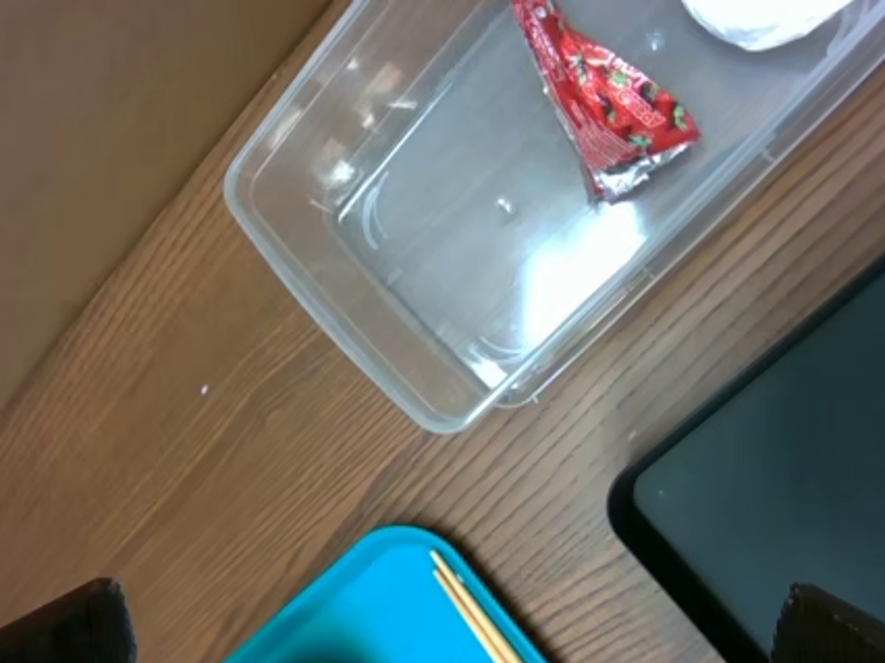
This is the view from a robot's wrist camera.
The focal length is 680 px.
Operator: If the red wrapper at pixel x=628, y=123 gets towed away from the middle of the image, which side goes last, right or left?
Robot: left
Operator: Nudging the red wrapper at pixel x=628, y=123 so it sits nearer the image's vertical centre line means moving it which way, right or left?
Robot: left
